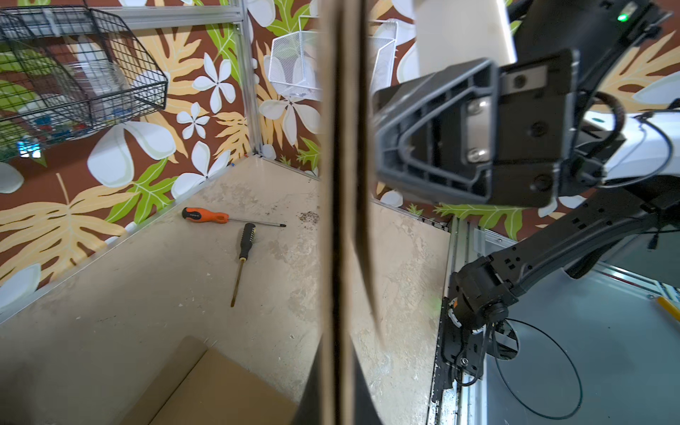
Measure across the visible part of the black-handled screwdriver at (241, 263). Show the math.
Physical size ≈ 18.5 cm
Edges: (233, 306), (250, 222)
Apparent size = √((250 − 233)² + (306 − 222)²) = 86 px
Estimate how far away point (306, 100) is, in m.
0.73
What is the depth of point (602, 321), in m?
0.52
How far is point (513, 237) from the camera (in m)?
0.67
